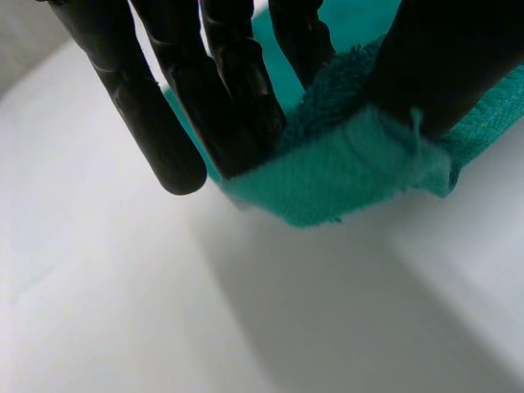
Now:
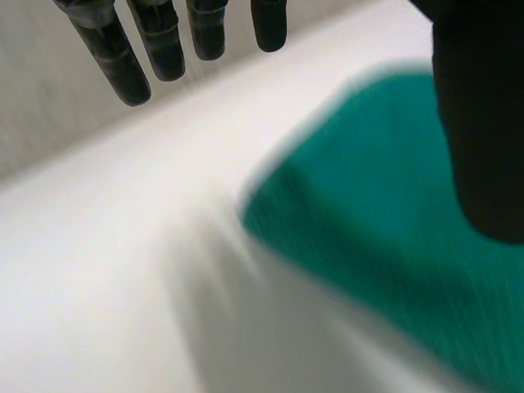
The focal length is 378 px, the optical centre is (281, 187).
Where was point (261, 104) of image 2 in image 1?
out of view
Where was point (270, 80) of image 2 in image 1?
out of view
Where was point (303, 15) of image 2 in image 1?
out of view
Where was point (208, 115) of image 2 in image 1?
out of view
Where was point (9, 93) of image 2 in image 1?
out of view
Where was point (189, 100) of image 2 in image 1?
out of view
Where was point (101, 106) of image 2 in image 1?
out of view
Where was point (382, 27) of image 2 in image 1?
out of view
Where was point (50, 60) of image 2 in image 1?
out of view
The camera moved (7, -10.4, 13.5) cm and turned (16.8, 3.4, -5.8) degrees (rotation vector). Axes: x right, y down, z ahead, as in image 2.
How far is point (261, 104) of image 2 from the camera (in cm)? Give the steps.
In image 1: out of view, so can't triangulate
Depth ~ 51.0 cm
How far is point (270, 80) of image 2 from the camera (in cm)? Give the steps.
In image 1: out of view, so can't triangulate
Depth ~ 57.0 cm
